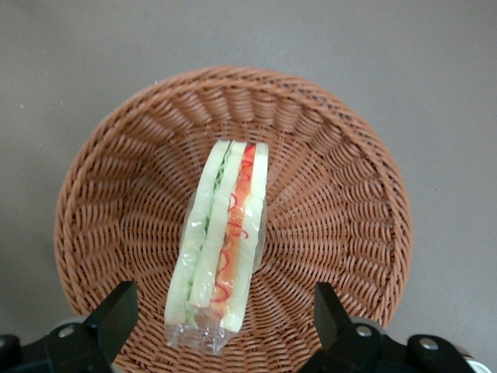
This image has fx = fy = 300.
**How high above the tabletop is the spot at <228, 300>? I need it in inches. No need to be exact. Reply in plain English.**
Measured up from the tabletop, the spot at <228, 300> is at 5 inches.

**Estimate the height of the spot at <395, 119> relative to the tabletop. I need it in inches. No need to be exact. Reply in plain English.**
Measured up from the tabletop, the spot at <395, 119> is at 0 inches.

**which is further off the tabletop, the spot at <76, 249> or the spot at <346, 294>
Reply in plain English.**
Of the spot at <76, 249> and the spot at <346, 294>, the spot at <76, 249> is higher.

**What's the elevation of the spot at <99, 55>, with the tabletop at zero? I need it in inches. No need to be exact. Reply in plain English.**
Relative to the tabletop, the height of the spot at <99, 55> is 0 inches.

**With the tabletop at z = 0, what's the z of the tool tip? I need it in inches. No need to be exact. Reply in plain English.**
The fingertips are 5 inches off the tabletop.

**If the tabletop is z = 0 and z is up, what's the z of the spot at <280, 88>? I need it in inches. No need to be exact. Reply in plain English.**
The spot at <280, 88> is 2 inches above the tabletop.

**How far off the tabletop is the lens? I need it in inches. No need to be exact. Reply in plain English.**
The lens's height over the tabletop is 11 inches.

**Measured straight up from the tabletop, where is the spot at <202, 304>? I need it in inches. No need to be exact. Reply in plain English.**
Measured up from the tabletop, the spot at <202, 304> is at 5 inches.

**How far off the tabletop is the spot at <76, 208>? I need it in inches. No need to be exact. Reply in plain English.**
The spot at <76, 208> is 2 inches above the tabletop.

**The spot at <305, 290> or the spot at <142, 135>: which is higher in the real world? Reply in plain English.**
Of the spot at <305, 290> and the spot at <142, 135>, the spot at <142, 135> is higher.

